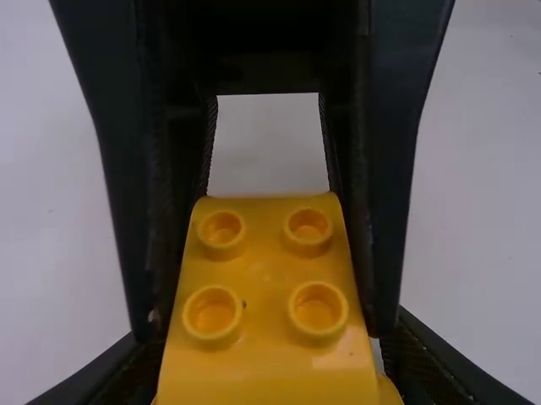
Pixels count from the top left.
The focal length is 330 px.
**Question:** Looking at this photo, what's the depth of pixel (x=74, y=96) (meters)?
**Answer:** The camera sees pixel (x=74, y=96) at a depth of 0.224 meters.

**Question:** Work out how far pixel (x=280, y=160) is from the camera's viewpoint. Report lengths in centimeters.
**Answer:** Pixel (x=280, y=160) sits 17.0 centimeters from the camera.

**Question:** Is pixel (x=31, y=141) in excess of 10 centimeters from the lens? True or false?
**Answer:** True.

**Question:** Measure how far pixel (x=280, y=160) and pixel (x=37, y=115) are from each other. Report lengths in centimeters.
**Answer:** The Euclidean distance from pixel (x=280, y=160) to pixel (x=37, y=115) measures 16.3 centimeters.

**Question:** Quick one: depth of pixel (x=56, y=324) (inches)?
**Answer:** Relative to the camera, pixel (x=56, y=324) sits at a depth of 4.5 inches.

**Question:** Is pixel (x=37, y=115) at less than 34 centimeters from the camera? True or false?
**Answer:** True.

